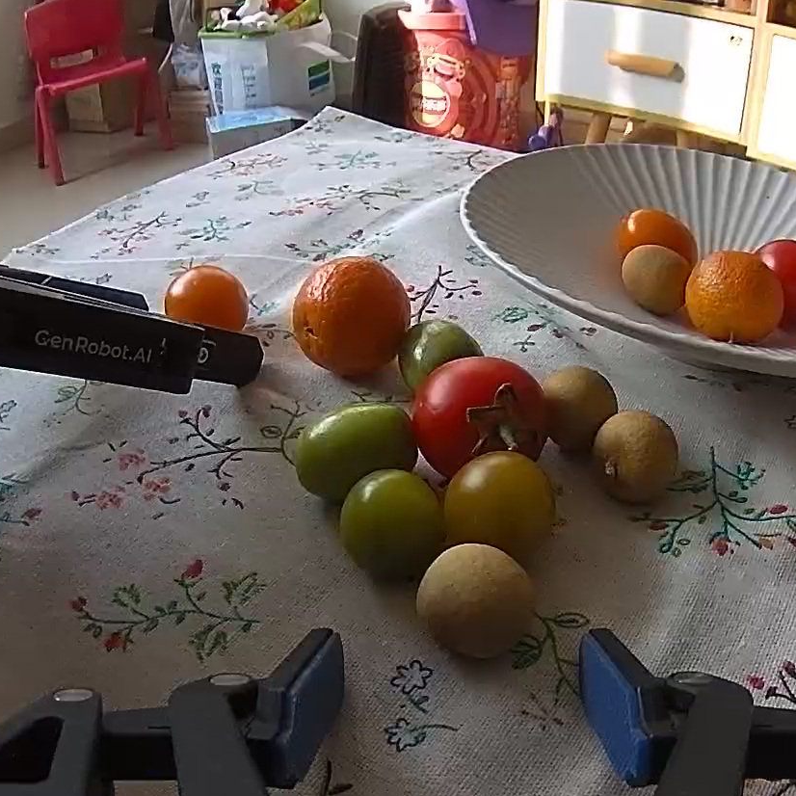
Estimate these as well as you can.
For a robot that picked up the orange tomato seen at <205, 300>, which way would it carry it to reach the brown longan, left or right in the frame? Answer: right
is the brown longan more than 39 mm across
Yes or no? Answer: no
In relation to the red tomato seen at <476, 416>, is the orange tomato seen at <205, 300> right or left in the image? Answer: left
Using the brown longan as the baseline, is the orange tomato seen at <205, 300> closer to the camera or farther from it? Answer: farther
